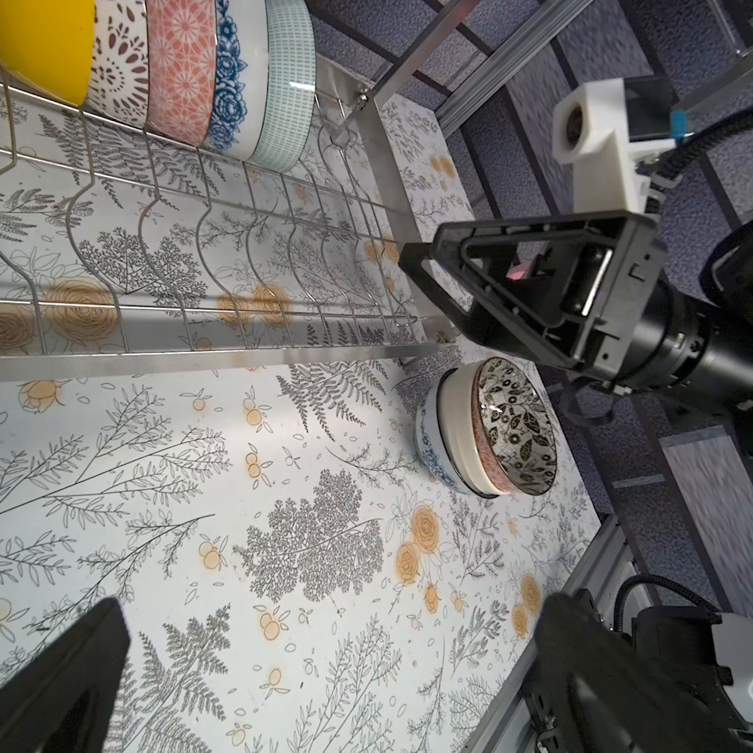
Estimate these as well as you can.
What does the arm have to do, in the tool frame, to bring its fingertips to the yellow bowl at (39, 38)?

In the end effector's own frame, reaching the yellow bowl at (39, 38) takes a move of 14.1 centimeters left, 13.2 centimeters up and 19.1 centimeters forward.

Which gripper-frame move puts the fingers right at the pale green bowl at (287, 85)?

It's 2.6 centimeters left, 12.2 centimeters up and 26.8 centimeters forward.

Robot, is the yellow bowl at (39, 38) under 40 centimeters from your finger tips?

yep

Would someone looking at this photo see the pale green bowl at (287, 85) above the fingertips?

Yep.

